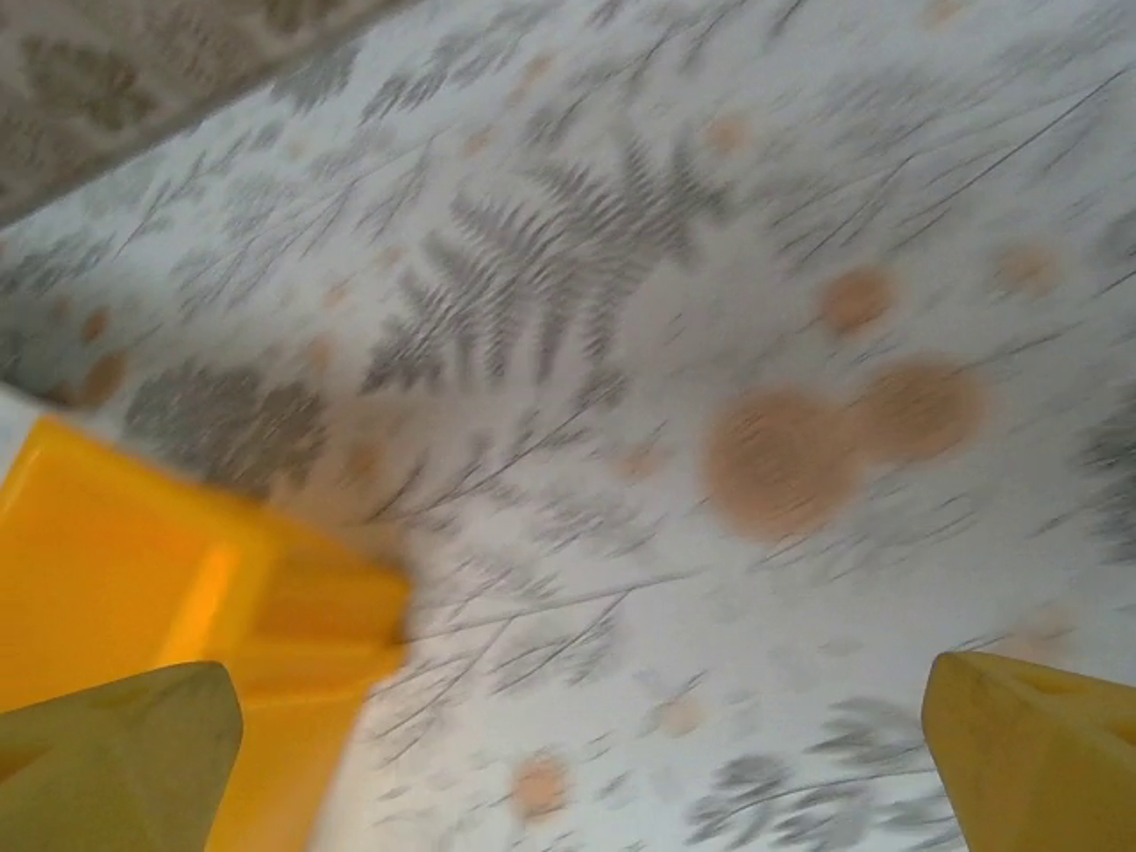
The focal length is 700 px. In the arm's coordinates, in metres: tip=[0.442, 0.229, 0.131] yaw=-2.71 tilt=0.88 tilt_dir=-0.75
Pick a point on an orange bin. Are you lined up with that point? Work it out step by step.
Orange bin: pixel (135, 568)
Spot straight below the gripper: (750, 681)
Offset right in the picture ≈ -0.215 m
Offset up in the picture ≈ 0.043 m
Picture right, in the arm's axes = (cos(yaw), sin(yaw)) = (cos(-2.71), sin(-2.71)) = (-0.908, -0.418)
Picture up, in the arm's axes = (-sin(yaw), cos(yaw)) = (0.418, -0.908)
Move = offset right × picture right + offset up × picture up = -0.215 × (-0.908, -0.418) + 0.043 × (0.418, -0.908) = (0.213, 0.051) m
Goal = tip + move = (0.442, 0.229) + (0.213, 0.051) = (0.655, 0.280) m
Distance to move = √(0.213² + 0.051²) = 0.219 m
Lined up (within 0.02 m)? 0.219 ≥ 0.02, so no
